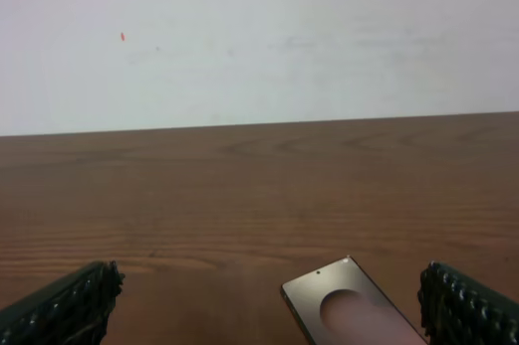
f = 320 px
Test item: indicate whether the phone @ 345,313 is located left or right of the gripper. right
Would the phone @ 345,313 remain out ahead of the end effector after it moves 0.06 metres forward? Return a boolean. true
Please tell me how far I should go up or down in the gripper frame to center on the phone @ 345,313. down: 0.151 metres
